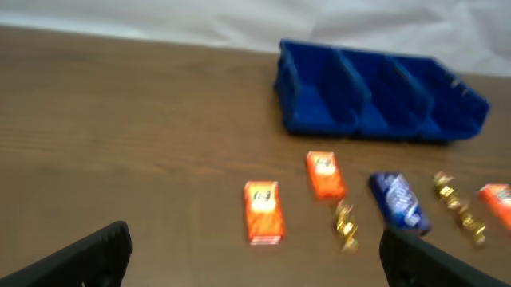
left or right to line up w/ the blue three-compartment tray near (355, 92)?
right
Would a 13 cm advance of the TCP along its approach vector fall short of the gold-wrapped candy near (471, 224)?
yep
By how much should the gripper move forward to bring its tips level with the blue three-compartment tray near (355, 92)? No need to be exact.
30 cm
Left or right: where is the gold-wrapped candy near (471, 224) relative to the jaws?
right
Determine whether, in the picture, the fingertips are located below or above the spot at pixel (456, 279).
above
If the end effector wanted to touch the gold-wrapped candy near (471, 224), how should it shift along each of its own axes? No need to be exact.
right: 26 cm, down: 16 cm and forward: 19 cm
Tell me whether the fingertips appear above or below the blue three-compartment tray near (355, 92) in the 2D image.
below
